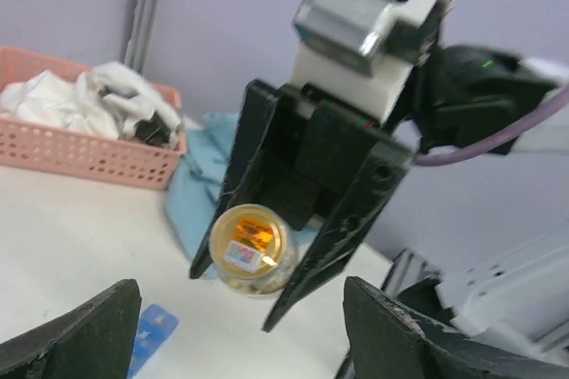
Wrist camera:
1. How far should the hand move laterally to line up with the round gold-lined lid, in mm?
5 mm right, more or less.
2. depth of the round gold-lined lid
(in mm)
203 mm.
